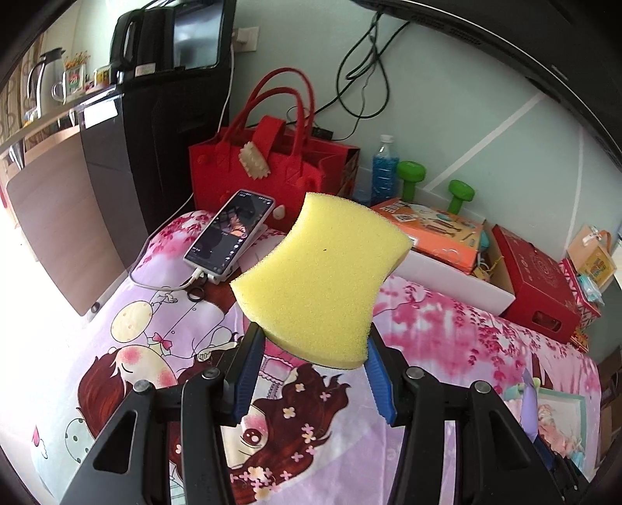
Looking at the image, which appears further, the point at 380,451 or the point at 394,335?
the point at 394,335

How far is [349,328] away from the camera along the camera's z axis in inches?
4.19

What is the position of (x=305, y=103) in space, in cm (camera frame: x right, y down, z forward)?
(-1.1, -44.1, 53.4)

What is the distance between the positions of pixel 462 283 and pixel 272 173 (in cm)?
39.4

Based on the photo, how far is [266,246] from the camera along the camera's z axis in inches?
15.18

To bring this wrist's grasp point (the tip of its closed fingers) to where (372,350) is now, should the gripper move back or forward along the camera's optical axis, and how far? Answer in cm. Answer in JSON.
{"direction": "back", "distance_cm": 3.7}

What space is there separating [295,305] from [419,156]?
0.60 meters

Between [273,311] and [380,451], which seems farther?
[380,451]

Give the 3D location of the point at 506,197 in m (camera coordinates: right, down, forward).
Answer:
(0.555, -0.198, 0.484)

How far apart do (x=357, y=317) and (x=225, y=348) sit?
0.20m

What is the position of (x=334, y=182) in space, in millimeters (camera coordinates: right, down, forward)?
(47, -161, 433)

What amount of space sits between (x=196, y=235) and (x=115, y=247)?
1.826 feet

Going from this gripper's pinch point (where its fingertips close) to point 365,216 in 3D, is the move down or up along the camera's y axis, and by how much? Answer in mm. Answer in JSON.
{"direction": "up", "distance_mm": 66}

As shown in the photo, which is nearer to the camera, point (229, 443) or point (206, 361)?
point (229, 443)

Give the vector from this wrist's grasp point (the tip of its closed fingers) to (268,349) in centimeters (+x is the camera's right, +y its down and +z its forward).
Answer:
(-4.9, 6.1, 13.5)

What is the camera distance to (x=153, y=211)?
43.2 centimetres

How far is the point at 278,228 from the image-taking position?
17.47 inches

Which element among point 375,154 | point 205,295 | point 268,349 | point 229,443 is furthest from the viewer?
point 375,154

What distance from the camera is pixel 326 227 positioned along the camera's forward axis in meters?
0.14

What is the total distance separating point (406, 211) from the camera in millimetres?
473

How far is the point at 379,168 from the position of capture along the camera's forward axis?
0.54 meters

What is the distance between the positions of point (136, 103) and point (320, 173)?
1.224 feet

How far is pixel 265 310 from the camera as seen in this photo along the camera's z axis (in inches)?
4.26

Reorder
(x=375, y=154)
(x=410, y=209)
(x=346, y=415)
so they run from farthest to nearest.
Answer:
(x=375, y=154) → (x=410, y=209) → (x=346, y=415)

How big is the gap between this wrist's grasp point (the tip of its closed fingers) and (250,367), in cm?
5.2

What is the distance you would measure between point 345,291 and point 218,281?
249 mm

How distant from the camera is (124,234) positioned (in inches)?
20.24
